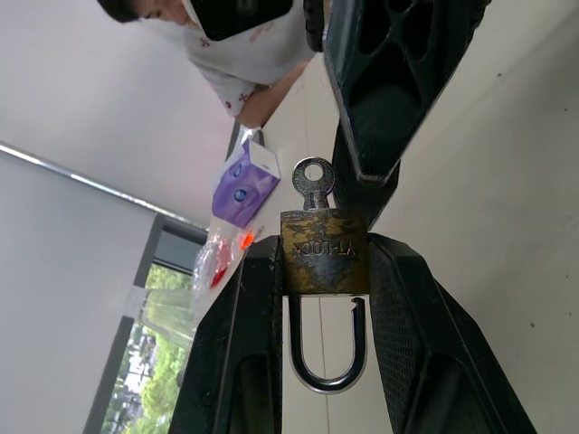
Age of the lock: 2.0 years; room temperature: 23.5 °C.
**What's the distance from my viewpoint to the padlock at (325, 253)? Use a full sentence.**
The padlock at (325, 253) has a depth from the camera of 9.2 cm.

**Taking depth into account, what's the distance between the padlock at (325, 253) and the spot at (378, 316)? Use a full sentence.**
The distance from the padlock at (325, 253) to the spot at (378, 316) is 2.0 cm.

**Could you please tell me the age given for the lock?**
The lock's age is given as 2.0 years.

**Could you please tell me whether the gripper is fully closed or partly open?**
The gripper is partly open, with its jaws holding something between them.

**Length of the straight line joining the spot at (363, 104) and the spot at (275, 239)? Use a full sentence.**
Taking depth into account, the spot at (363, 104) and the spot at (275, 239) are 4.0 cm apart.

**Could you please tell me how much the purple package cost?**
Sorry, I can't tell from the photo.

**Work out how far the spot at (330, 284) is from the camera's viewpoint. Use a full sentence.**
The spot at (330, 284) lies at roughly 9.0 cm from the camera.

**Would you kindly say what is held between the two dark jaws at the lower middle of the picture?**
A padlock with a key in it.

